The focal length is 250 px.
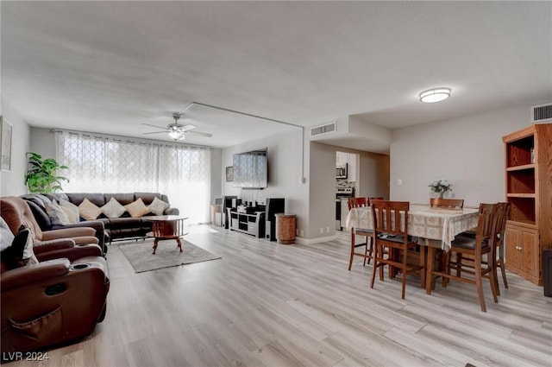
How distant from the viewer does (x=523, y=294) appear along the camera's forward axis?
279 centimetres

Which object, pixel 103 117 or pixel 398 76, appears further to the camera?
pixel 103 117

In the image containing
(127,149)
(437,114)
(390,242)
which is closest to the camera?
(390,242)

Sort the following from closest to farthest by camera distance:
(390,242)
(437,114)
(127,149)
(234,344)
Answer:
(234,344)
(390,242)
(437,114)
(127,149)

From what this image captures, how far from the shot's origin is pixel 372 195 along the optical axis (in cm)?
729

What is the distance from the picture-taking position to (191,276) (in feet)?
10.8

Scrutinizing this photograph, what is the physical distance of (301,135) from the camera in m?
5.58

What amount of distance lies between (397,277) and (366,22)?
3.02 metres

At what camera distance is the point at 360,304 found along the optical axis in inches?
99.7

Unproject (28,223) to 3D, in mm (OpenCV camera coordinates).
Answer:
(-2692, 431, 2717)

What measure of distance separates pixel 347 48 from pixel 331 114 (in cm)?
217

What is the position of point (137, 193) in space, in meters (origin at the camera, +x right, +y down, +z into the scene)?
(-3.44, 0.26, 6.22)

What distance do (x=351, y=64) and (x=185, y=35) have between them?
1.64m

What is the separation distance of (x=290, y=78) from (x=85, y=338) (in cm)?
313

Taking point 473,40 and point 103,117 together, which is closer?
point 473,40

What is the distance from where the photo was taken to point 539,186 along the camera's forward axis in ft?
10.3

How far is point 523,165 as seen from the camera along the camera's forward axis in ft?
11.5

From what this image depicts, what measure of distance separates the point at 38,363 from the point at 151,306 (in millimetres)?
875

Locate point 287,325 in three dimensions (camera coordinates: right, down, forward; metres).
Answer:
(0.10, 1.21, 2.14)

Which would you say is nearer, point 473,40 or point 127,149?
point 473,40

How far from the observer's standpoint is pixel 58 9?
183cm

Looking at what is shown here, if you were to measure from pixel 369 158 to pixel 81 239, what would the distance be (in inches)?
262

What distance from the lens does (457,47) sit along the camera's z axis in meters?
2.29
